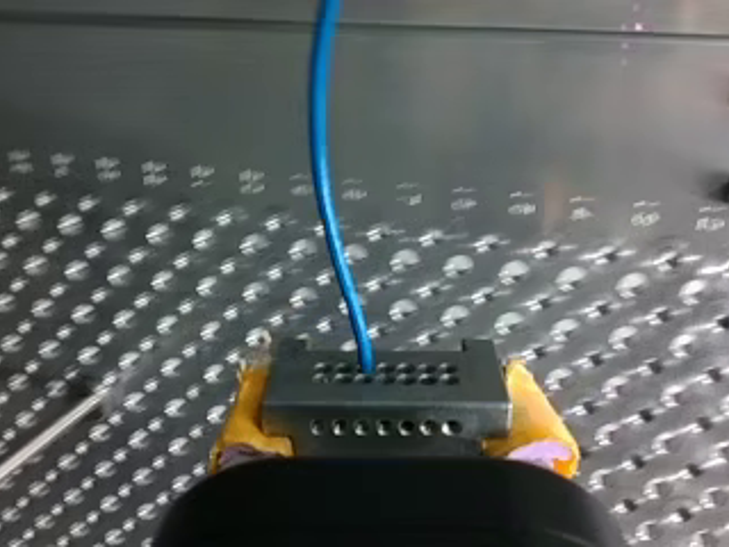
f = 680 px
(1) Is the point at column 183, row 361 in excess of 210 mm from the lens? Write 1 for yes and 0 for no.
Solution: 1
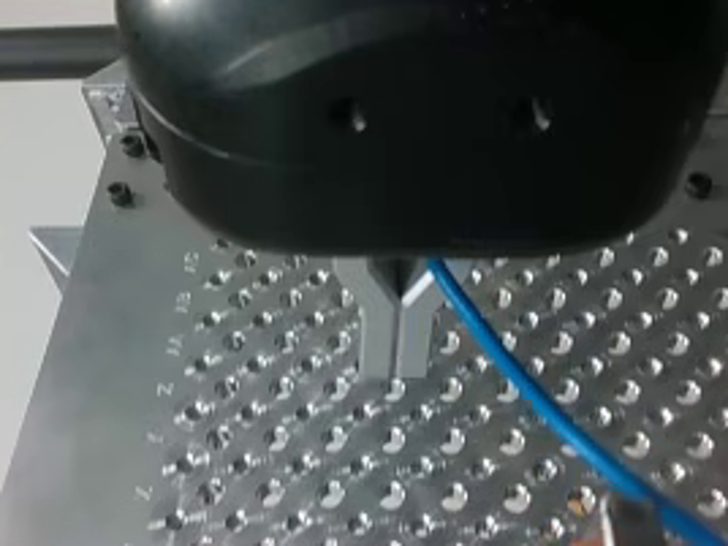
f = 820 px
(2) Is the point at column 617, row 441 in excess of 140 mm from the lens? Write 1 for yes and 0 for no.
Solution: 1
